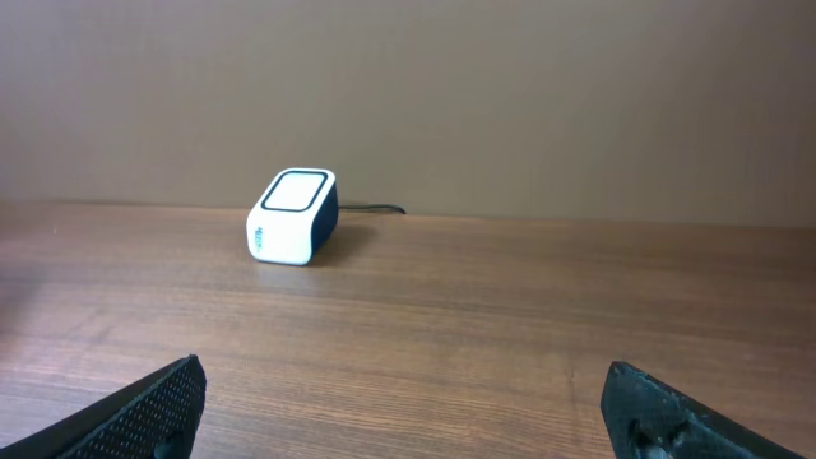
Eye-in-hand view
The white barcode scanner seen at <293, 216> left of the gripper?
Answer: Yes.
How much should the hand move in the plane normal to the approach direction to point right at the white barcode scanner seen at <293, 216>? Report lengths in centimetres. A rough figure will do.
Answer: 14 cm left, 12 cm down.
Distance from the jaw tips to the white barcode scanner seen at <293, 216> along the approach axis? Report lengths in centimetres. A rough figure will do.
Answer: 39 cm forward.
